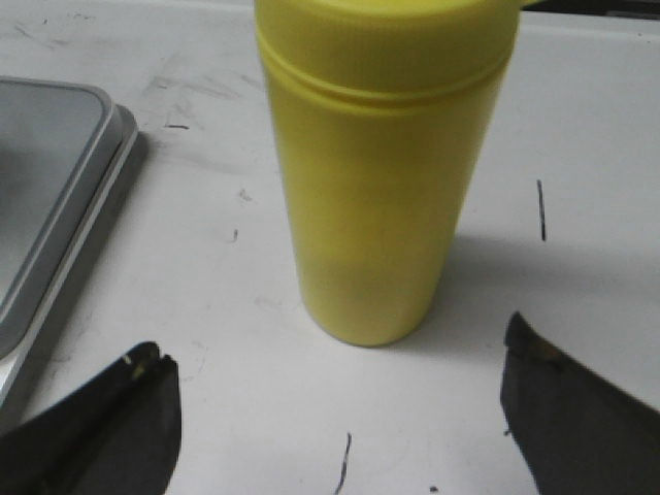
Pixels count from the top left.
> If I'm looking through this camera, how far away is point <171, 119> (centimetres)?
about 30.7 cm
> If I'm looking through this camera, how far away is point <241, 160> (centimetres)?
about 28.8 cm
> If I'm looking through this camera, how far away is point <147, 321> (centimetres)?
about 23.6 cm
